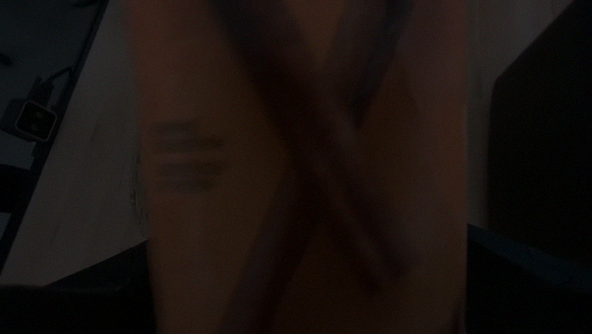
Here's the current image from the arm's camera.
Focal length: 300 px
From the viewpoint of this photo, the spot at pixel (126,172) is 38.3 cm away.
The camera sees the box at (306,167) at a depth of 6.1 cm.
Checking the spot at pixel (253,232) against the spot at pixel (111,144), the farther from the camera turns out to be the spot at pixel (111,144).
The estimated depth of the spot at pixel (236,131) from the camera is 6.0 cm.
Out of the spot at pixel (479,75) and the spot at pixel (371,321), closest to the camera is the spot at pixel (371,321).
